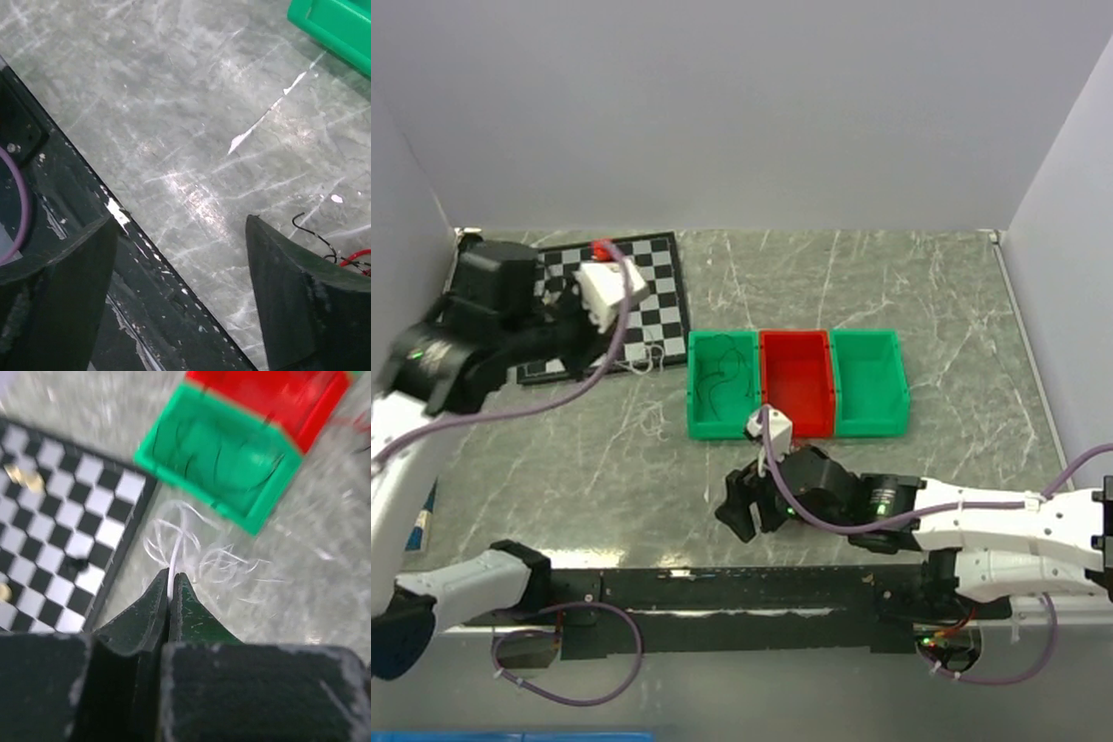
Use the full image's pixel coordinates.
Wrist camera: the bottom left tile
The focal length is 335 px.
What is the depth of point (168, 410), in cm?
42.0
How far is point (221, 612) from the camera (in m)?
0.457
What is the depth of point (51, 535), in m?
0.496
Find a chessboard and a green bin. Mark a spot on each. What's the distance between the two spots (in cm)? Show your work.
Chessboard: pixel (27, 529), depth ≈ 50.6 cm
Green bin: pixel (215, 460), depth ≈ 47.8 cm
Offset in the image plane ≈ 29.9 cm
Depth offset = 50.6 - 47.8 = 2.8 cm
Straight-line distance = sqrt(offset in the image plane^2 + depth offset^2) = sqrt(29.9^2 + 2.8^2) = 30.0 cm
